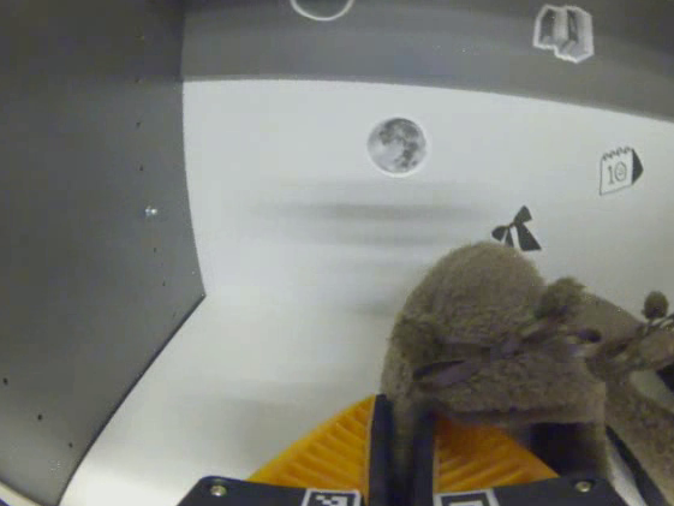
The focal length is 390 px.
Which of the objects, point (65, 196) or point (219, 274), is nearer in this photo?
point (65, 196)

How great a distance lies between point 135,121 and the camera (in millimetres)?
216

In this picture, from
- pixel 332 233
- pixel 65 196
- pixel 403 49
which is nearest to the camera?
pixel 65 196

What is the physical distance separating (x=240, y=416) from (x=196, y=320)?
118 millimetres

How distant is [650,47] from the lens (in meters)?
0.18

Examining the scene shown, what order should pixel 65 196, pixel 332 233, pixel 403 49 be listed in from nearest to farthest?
pixel 65 196 < pixel 403 49 < pixel 332 233

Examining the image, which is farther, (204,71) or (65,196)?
(204,71)

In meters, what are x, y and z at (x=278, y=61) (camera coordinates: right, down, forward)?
(-0.046, -0.147, 0.234)

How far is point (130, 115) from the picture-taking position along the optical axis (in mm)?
209

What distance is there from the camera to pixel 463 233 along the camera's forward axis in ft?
0.94

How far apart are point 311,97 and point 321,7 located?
0.07 meters

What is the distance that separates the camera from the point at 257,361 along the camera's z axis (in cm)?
28.0

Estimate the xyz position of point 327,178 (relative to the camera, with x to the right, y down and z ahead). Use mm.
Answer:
(-8, -61, 277)

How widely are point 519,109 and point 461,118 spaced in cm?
4.4

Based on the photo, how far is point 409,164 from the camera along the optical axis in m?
0.26

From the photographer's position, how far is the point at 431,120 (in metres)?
0.24

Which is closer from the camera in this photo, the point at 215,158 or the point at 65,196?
the point at 65,196

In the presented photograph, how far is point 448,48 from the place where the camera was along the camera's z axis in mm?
214

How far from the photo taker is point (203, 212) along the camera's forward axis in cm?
30.4

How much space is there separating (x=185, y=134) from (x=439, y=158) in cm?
19.5

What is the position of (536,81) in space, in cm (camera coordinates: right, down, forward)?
(13.7, -13.4, 21.6)

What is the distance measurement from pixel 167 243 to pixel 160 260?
0.055 feet

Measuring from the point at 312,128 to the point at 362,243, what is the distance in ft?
0.35
